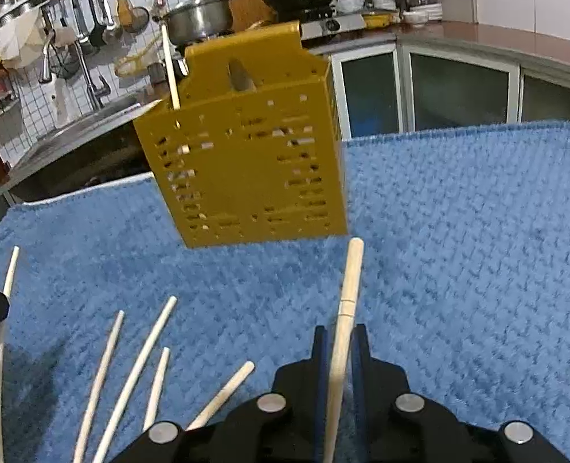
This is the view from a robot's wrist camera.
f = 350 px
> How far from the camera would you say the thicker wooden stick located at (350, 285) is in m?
0.133 metres
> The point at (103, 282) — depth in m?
0.311 metres
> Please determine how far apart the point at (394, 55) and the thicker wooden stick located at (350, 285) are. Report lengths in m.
1.336 metres
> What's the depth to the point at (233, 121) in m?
0.239 metres
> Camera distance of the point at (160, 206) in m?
0.401 metres
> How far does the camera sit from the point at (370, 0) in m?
1.483 metres
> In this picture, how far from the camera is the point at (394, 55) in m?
1.202 metres
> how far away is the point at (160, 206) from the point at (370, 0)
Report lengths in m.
1.670 metres
